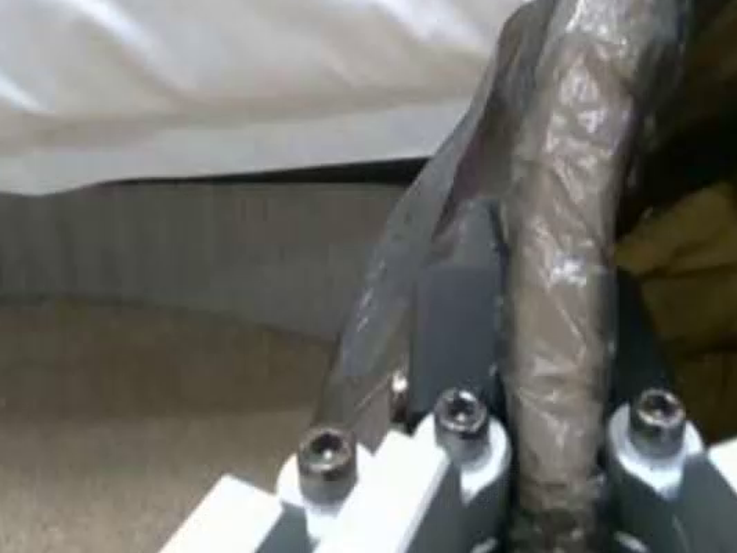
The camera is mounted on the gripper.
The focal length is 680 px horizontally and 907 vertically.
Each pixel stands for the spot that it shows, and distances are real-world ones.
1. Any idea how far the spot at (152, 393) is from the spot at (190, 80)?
The distance is about 31.0 cm.
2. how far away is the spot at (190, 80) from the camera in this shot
The depth is 42.1 cm.
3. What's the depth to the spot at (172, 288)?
About 68.6 cm from the camera.
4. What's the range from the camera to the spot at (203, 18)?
Close to 40.3 cm.
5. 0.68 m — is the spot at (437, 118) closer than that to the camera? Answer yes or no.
yes
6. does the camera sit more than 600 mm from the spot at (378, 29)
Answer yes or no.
no
